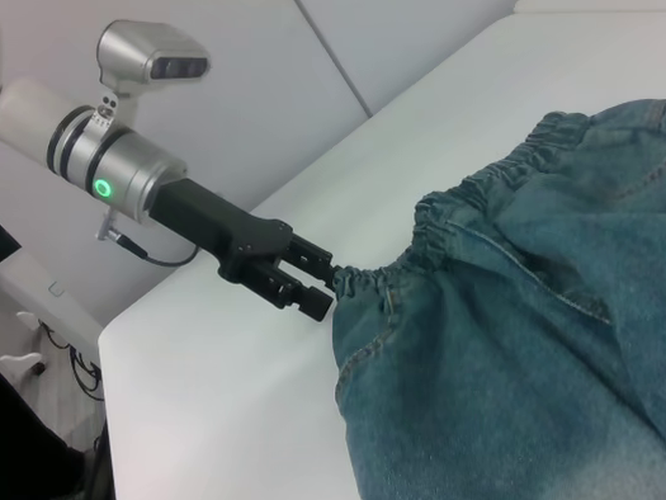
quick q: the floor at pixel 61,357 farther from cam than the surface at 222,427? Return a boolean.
true

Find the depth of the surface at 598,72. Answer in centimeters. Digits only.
63.4

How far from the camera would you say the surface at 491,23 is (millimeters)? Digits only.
884

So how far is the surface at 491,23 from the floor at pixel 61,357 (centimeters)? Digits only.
238.0

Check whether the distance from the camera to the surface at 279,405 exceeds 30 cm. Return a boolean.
true

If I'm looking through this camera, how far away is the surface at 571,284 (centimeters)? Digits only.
41.5

